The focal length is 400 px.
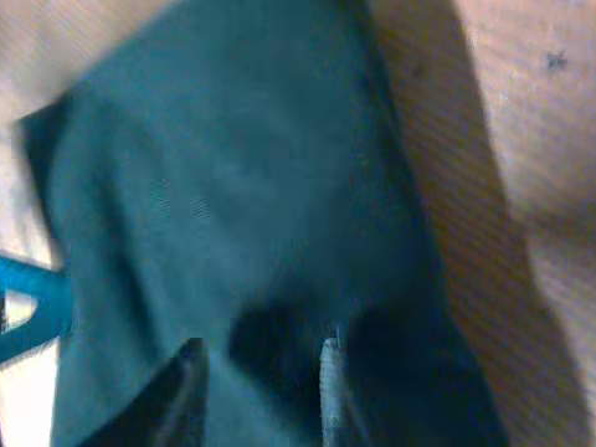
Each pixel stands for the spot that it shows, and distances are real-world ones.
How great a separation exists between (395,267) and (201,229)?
72 mm

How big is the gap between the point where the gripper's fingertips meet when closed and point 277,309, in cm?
3.8

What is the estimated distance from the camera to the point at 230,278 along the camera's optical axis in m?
0.142

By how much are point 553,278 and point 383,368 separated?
61mm

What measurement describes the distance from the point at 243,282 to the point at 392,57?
0.096 meters

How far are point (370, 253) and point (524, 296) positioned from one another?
52mm

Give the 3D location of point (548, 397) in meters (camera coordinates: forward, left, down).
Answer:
(0.133, -0.078, 0.055)

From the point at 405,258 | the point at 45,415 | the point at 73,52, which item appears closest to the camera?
the point at 405,258

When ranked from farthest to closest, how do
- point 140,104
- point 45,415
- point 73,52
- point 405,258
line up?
1. point 45,415
2. point 73,52
3. point 140,104
4. point 405,258

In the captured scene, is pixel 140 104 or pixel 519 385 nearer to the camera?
pixel 519 385

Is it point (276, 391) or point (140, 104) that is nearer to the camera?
point (276, 391)

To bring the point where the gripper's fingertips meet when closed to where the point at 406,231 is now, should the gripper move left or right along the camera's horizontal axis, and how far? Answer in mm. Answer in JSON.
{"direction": "right", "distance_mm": 41}

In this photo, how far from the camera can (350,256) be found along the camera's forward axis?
12.7cm

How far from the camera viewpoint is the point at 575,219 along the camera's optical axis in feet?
0.418

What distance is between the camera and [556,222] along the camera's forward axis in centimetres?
12.9

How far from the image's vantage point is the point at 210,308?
0.477ft

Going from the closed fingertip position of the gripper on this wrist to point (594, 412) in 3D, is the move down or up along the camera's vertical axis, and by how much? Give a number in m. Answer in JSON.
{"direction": "down", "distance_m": 0.022}

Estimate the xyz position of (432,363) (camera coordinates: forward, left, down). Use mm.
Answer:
(124, -40, 42)

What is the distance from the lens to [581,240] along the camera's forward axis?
0.127 metres

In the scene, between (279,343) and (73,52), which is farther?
(73,52)

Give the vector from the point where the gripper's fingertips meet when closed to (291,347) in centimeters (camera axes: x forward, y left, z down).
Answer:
(3.5, -0.6, 0.5)

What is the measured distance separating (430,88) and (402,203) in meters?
0.045

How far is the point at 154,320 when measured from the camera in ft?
0.528

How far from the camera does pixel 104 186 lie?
0.579ft

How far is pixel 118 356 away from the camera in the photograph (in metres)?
0.167

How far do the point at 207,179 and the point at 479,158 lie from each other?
95 mm

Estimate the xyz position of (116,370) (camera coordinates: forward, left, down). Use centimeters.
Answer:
(16.7, 7.8, 6.3)
